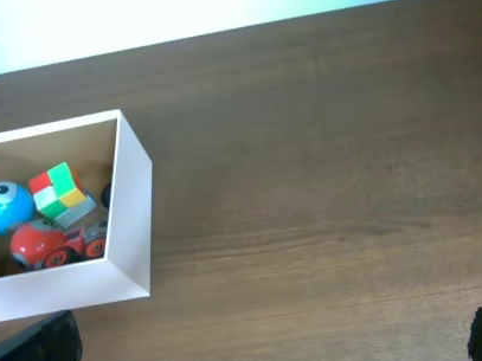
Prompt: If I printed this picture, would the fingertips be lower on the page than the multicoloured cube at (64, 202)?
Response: Yes.

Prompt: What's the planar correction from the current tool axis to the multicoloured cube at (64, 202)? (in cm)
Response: Left by 24.0 centimetres, down by 12.9 centimetres.

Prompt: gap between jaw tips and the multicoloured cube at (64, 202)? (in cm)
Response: 43.1 centimetres.

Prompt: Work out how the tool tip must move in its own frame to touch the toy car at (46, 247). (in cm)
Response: Left by 23.8 centimetres, down by 15.6 centimetres, forward by 27.7 centimetres.

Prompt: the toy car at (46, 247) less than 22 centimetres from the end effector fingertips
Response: No.

